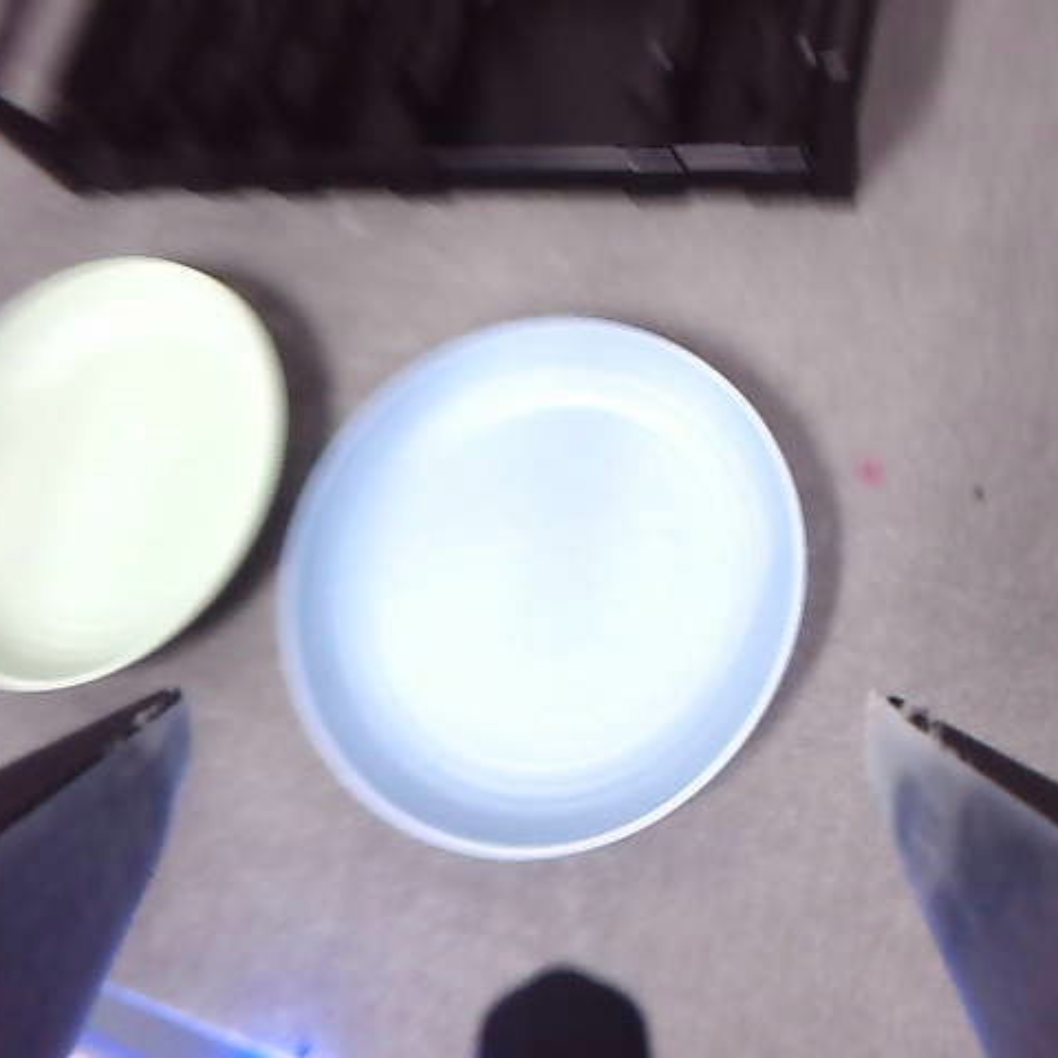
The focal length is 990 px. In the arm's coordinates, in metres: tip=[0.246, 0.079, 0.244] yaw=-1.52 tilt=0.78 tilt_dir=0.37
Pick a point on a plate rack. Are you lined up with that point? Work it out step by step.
Plate rack: at (435, 91)
Going straight down, the gripper lands at: (742, 832)
Offset right in the picture ≈ -0.116 m
Offset up in the picture ≈ 0.318 m
Picture right, in the arm's axes = (cos(yaw), sin(yaw)) = (cos(-1.52), sin(-1.52)) = (0.051, -0.999)
Picture up, in the arm's axes = (-sin(yaw), cos(yaw)) = (0.999, 0.051)
Move = offset right × picture right + offset up × picture up = -0.116 × (0.051, -0.999) + 0.318 × (0.999, 0.051) = (0.312, 0.132) m
New position = tip + move = (0.246, 0.079) + (0.312, 0.132) = (0.558, 0.211) m
Length of the move = √(0.312² + 0.132²) = 0.339 m
Lined up (within 0.02 m)? 0.339 ≥ 0.02, so no
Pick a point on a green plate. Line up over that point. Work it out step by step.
Green plate: at (89, 468)
Going straight down, the gripper lands at: (742, 832)
Offset right in the picture ≈ -0.293 m
Offset up in the picture ≈ 0.164 m
Picture right, in the arm's axes = (cos(yaw), sin(yaw)) = (cos(-1.52), sin(-1.52)) = (0.051, -0.999)
Picture up, in the arm's axes = (-sin(yaw), cos(yaw)) = (0.999, 0.051)
Move = offset right × picture right + offset up × picture up = -0.293 × (0.051, -0.999) + 0.164 × (0.999, 0.051) = (0.149, 0.301) m
New position = tip + move = (0.246, 0.079) + (0.149, 0.301) = (0.395, 0.380) m
Length of the move = √(0.149² + 0.301²) = 0.336 m
Lined up before moving (within 0.02 m)? 0.336 ≥ 0.02, so no
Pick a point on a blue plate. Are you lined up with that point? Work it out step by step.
Blue plate: at (538, 578)
Going straight down, the gripper lands at: (742, 832)
Offset right in the picture ≈ -0.072 m
Offset up in the picture ≈ 0.094 m
Picture right, in the arm's axes = (cos(yaw), sin(yaw)) = (cos(-1.52), sin(-1.52)) = (0.051, -0.999)
Picture up, in the arm's axes = (-sin(yaw), cos(yaw)) = (0.999, 0.051)
Move = offset right × picture right + offset up × picture up = -0.072 × (0.051, -0.999) + 0.094 × (0.999, 0.051) = (0.090, 0.077) m
New position = tip + move = (0.246, 0.079) + (0.090, 0.077) = (0.336, 0.156) m
Length of the move = √(0.090² + 0.077²) = 0.118 m
Lined up (within 0.02 m)? 0.118 ≥ 0.02, so no
